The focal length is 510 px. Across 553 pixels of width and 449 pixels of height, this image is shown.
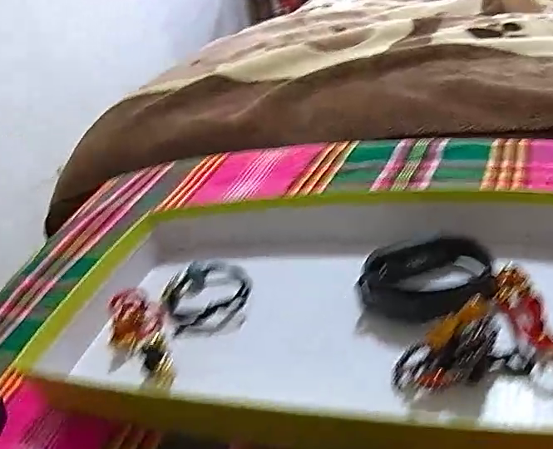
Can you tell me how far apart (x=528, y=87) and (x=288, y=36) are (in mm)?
639

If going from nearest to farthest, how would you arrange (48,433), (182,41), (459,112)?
(48,433), (459,112), (182,41)

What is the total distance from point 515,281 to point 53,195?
3.147 feet

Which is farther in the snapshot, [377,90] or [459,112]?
[377,90]

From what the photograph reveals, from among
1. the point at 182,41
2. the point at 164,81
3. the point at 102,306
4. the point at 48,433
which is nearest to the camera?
the point at 48,433

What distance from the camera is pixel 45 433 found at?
0.24 metres

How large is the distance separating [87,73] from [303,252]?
5.767ft

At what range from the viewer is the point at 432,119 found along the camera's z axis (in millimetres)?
687

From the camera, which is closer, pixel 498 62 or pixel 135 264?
pixel 135 264

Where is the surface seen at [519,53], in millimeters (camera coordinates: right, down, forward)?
(406, -325, 803)

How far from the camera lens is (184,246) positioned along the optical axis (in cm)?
35.4

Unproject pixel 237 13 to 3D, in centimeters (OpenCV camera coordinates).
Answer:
(-24.2, -116.3, 263.9)

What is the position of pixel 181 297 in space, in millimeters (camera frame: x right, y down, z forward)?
(-58, 42, 307)

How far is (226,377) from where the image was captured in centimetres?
23.5

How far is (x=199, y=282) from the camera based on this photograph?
0.31m

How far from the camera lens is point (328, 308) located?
0.841 feet

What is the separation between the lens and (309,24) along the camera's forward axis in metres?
1.26

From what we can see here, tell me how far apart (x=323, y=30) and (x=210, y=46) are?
279 mm

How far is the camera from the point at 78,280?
384mm

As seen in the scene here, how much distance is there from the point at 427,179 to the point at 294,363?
7.24 inches

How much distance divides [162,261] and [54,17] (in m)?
1.67

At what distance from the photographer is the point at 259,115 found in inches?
31.57

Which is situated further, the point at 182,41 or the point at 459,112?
the point at 182,41
